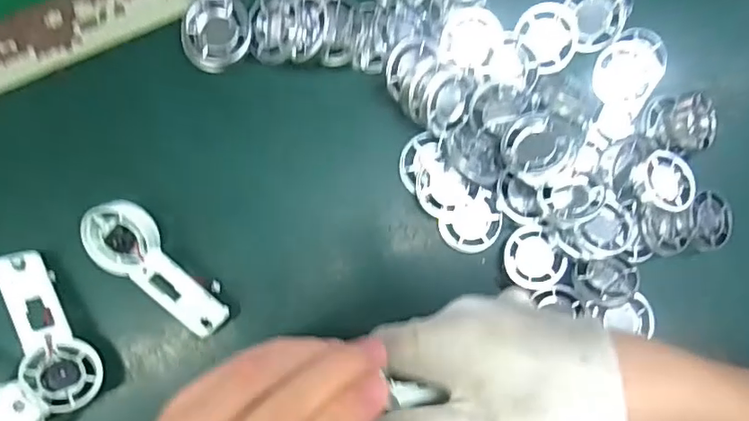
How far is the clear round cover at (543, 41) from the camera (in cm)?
33.4
